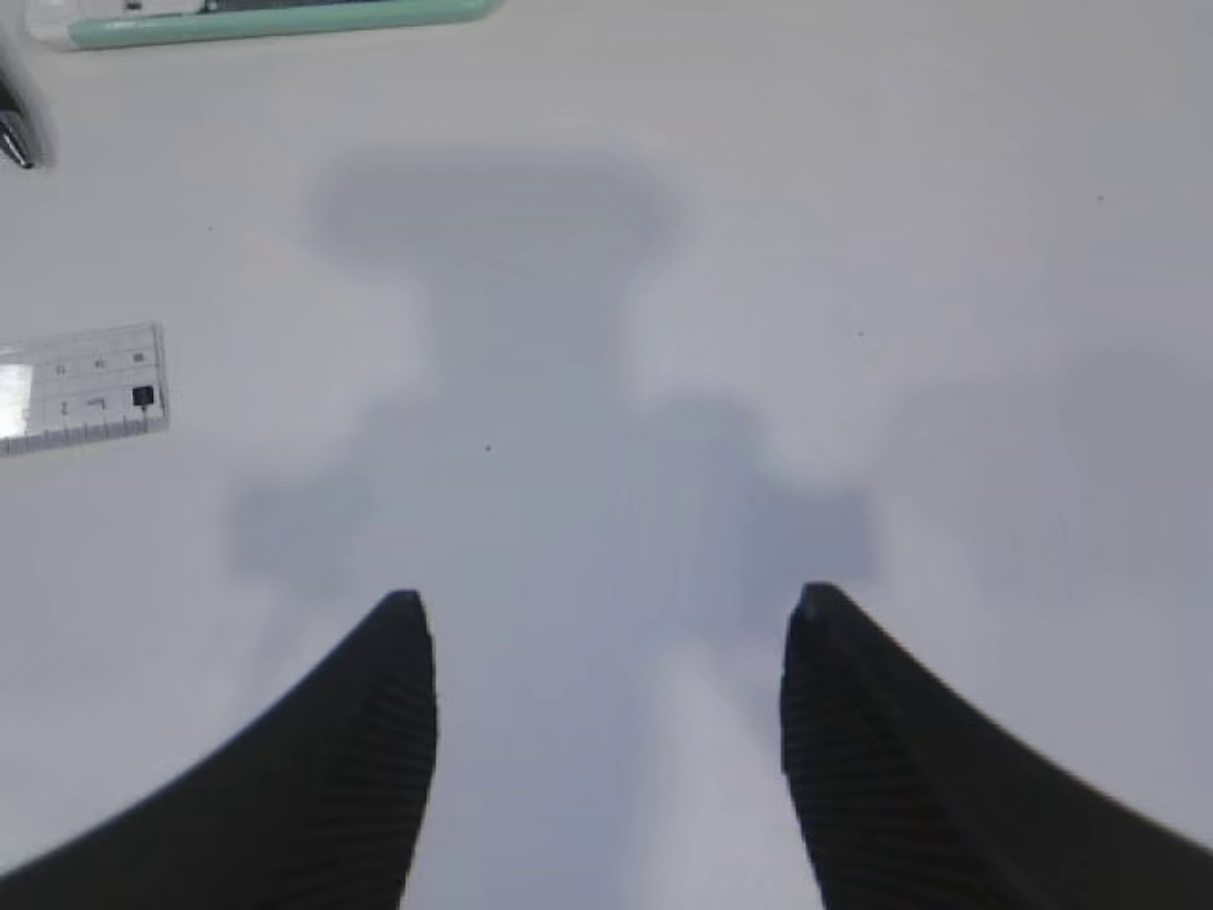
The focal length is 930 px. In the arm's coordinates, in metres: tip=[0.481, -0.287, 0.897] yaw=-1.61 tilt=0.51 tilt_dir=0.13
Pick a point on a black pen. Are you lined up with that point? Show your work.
Black pen: pixel (14, 127)
Going straight down, the gripper lands at: (634, 555)
Gap right in the image ≈ -0.171 m
Gap up in the image ≈ 0.117 m
Image right, in the arm's axes = (cos(yaw), sin(yaw)) = (cos(-1.61), sin(-1.61)) = (-0.039, -0.999)
Image up, in the arm's axes = (-sin(yaw), cos(yaw)) = (0.999, -0.039)
Move = gap right * image right + gap up * image up = -0.171 * (-0.039, -0.999) + 0.117 * (0.999, -0.039) = (0.124, 0.166) m
New position = tip + move = (0.481, -0.287) + (0.124, 0.166) = (0.605, -0.121) m
Distance to move = sqrt(0.124^2 + 0.166^2) = 0.207 m
Lined up (within 0.02 m)? 0.207 >= 0.02, so no
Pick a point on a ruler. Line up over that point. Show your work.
Ruler: pixel (90, 387)
Going straight down, the gripper lands at: (634, 555)
Gap right in the image ≈ -0.145 m
Gap up in the image ≈ 0.044 m
Image right, in the arm's axes = (cos(yaw), sin(yaw)) = (cos(-1.61), sin(-1.61)) = (-0.039, -0.999)
Image up, in the arm's axes = (-sin(yaw), cos(yaw)) = (0.999, -0.039)
Move = gap right * image right + gap up * image up = -0.145 * (-0.039, -0.999) + 0.044 * (0.999, -0.039) = (0.050, 0.143) m
New position = tip + move = (0.481, -0.287) + (0.050, 0.143) = (0.531, -0.144) m
Distance to move = sqrt(0.050^2 + 0.143^2) = 0.151 m
Already lined up (within 0.02 m)? 0.151 >= 0.02, so no
